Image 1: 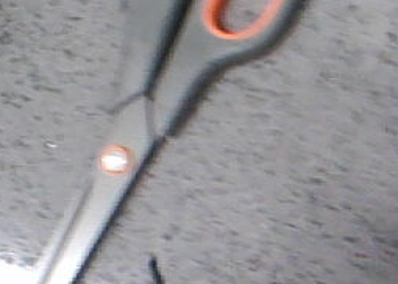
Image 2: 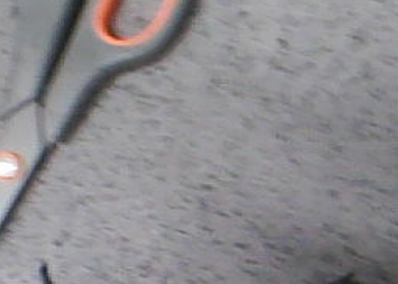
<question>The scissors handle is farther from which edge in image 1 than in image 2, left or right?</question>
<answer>left</answer>
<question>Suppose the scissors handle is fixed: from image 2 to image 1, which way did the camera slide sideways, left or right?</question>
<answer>left</answer>
